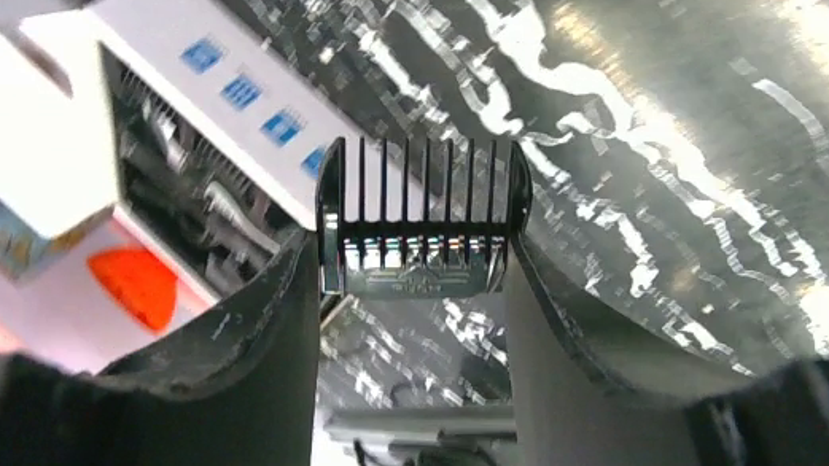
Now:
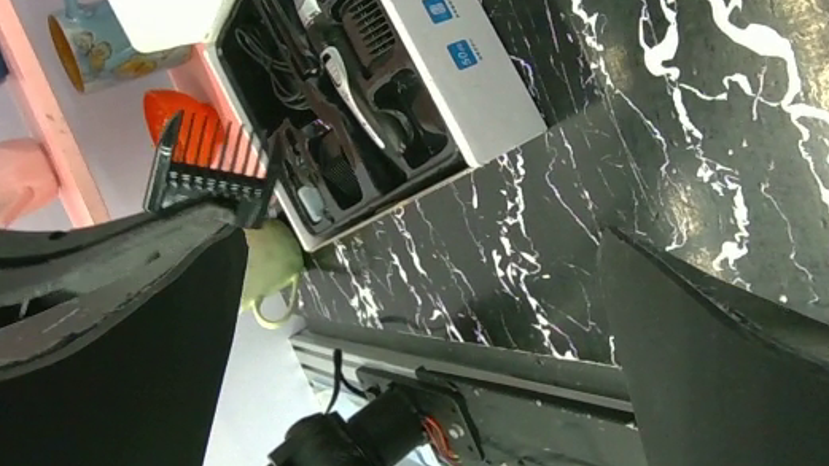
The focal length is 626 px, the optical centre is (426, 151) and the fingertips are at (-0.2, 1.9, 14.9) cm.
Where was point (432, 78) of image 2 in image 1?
[294, 204]
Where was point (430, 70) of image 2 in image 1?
[292, 195]
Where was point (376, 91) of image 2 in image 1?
[264, 215]
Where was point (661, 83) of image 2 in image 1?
[508, 139]
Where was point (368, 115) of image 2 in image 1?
[269, 239]
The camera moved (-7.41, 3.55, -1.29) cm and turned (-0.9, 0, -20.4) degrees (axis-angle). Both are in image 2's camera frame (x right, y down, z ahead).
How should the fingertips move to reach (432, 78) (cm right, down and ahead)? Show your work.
Match in image 1: (294, 204)
Lens distortion: small
Without the rotation = (294, 204) rotated by (0.9, 0, 20.4) degrees = (286, 145)
Disparity in x = 286 - 432 = -146 px
Pixels from centre = 286 - 426 = -140 px
Depth = (focal length * move right - pixels from centre * move ahead) / disparity = (626 * (-7.41) - (-140) * (-1.29)) / (-146) = (-4638.66 - 180.6) / (-146) = -4819.26 / (-146) = 33.0 cm
Right of the camera = (x - centre x) * depth / focal length = (432 - 426) * 33.0 / 626 = 0.3 cm
Down from the camera = (y - centre y) * depth / focal length = (78 - 151) * 33.0 / 626 = -3.8 cm
Offset = (right, down, depth) - fingertips = (0.3, -3.8, 33.0) - (-0.2, 1.9, 14.9) = (0.5, -5.7, 18.1) cm
Would closing now pinch that exact spot? no
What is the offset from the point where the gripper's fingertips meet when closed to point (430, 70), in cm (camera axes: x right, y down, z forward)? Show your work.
Match in image 1: (292, 195)
Lens distortion: small
Without the rotation = (292, 195) rotated by (0.9, 0, 20.4) degrees = (287, 136)
Disparity in x = 287 - 430 = -143 px
Pixels from centre = 287 - 426 = -139 px
Depth = (focal length * move right - pixels from centre * move ahead) / disparity = (626 * (-7.41) - (-139) * (-1.29)) / (-143) = (-4638.66 - 179.31) / (-143) = -4817.97 / (-143) = 33.7 cm
Right of the camera = (x - centre x) * depth / focal length = (430 - 426) * 33.7 / 626 = 0.2 cm
Down from the camera = (y - centre y) * depth / focal length = (70 - 151) * 33.7 / 626 = -4.4 cm
Offset = (right, down, depth) - fingertips = (0.2, -4.4, 33.7) - (-0.2, 1.9, 14.9) = (0.4, -6.3, 18.8) cm
Would closing now pinch that exact spot? no
